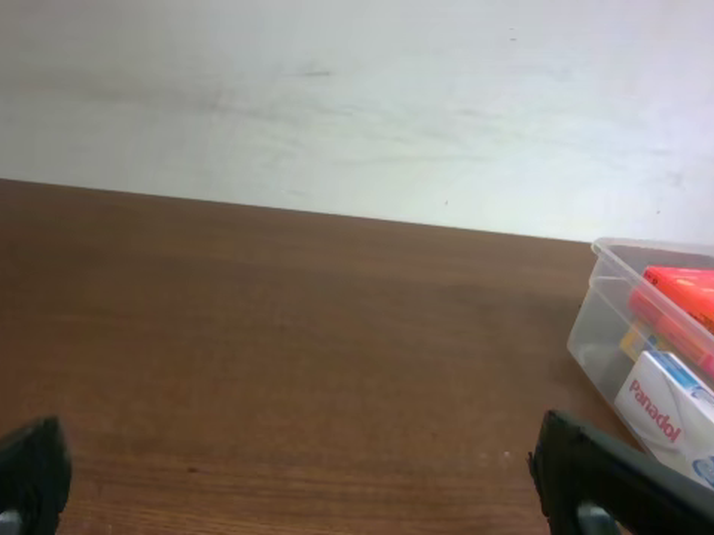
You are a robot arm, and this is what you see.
In this image, the white box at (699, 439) sits on the gripper's right.
Measured along the approach axis, the fingertips are short of the white box by 14.6 cm.
Measured in the wrist cam image, the white box's vertical distance from the end effector's aim line is 14.9 cm down.
